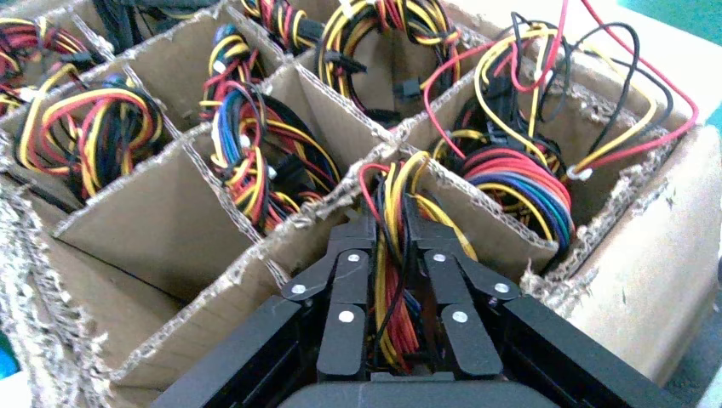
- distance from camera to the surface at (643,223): 13.5 centimeters.
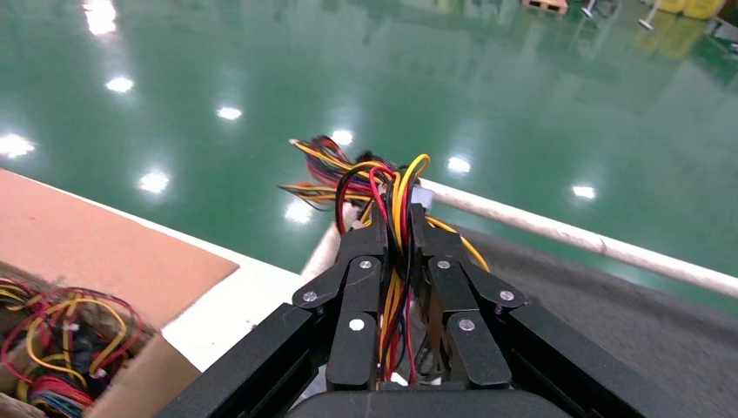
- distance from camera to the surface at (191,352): 35.0 centimeters.
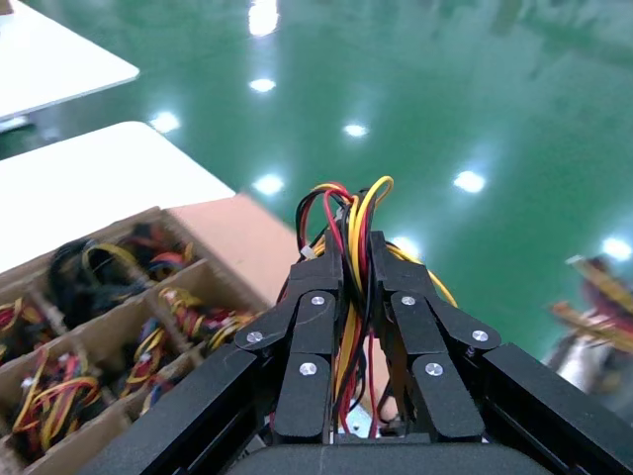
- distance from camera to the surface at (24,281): 46.1 centimeters.
